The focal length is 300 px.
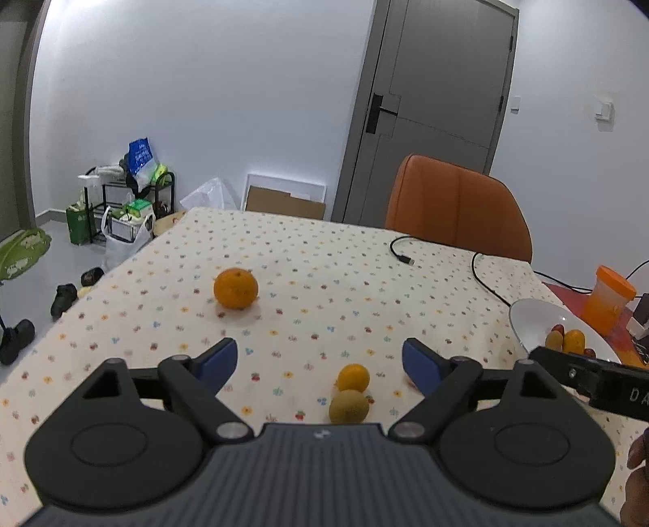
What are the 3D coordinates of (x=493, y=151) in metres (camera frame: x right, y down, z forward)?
(1.034, -0.721, 1.514)

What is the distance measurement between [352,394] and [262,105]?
5.418 ft

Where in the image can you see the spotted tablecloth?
(308, 284)

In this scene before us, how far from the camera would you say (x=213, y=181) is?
1.515 metres

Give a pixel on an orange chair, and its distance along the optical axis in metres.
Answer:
[458,207], 0.693 metres

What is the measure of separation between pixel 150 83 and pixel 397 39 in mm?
1470

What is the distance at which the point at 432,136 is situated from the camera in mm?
1513

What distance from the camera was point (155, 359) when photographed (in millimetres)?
203

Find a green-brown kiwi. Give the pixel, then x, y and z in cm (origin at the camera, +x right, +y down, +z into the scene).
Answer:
(349, 406), at (1.8, 8.8, 18.2)

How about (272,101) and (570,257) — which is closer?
(570,257)

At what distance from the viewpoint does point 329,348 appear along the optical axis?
0.258 m

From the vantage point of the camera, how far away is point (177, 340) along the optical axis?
0.227 m

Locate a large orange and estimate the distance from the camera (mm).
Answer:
[235, 288], 267 mm

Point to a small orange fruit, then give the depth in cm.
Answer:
[353, 377], 21.0 cm

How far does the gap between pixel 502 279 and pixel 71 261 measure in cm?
213.4

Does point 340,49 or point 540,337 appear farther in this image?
point 340,49

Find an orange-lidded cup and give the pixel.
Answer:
[607, 298]

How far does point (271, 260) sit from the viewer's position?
38.1cm

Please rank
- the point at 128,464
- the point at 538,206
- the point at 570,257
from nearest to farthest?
the point at 128,464
the point at 570,257
the point at 538,206

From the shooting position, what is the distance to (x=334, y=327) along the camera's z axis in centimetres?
28.7

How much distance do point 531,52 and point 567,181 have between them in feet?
2.844

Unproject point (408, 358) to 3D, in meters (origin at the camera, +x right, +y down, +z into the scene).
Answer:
(0.041, 0.042, 0.134)

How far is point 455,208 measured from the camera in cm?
68.9
